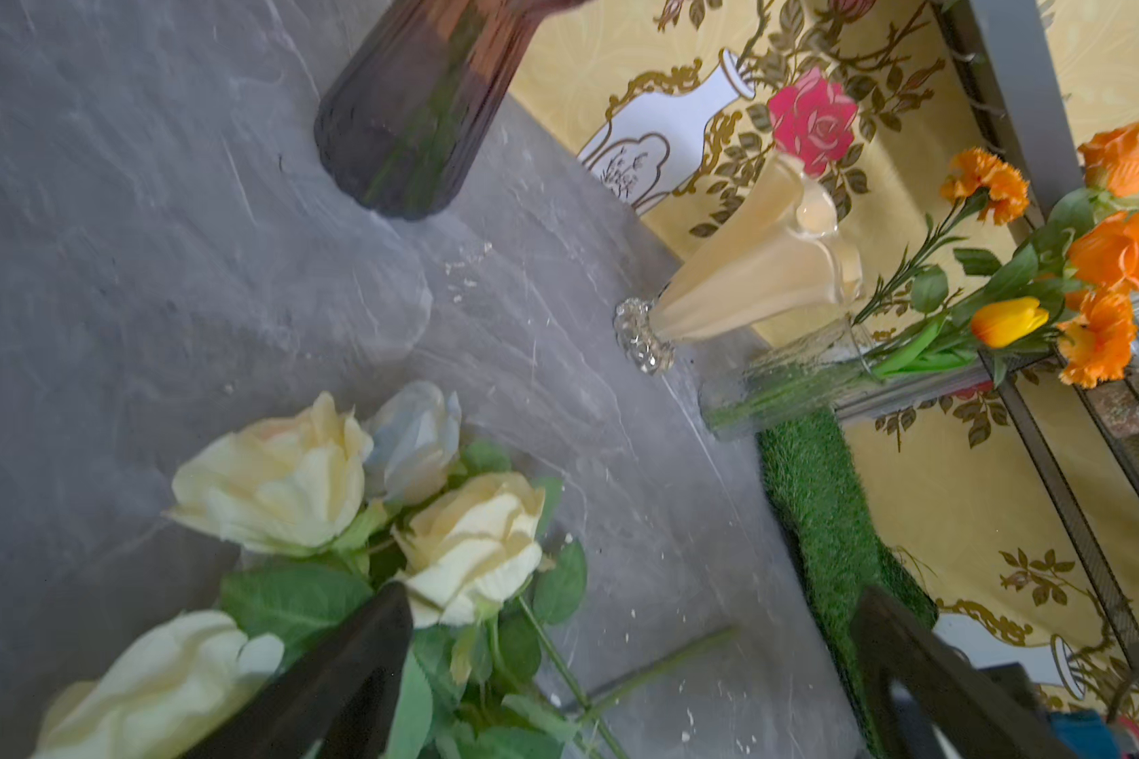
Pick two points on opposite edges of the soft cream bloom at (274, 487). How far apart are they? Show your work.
Actual size ≈ 5.2 cm
Edges: (248, 426), (303, 553)
Apparent size = sqrt((303 - 248)^2 + (553 - 426)^2) = 138 px
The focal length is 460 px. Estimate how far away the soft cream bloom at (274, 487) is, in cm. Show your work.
Depth = focal length * actual size / apparent size = 460 * 5.2 / 138 = 17.3 cm
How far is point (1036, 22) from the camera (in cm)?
33.8
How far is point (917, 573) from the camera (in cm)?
75.7
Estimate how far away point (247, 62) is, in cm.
32.0
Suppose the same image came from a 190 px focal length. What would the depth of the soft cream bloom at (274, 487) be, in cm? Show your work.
Depth = focal length * actual size / apparent size = 190 * 5.2 / 138 = 7.2 cm
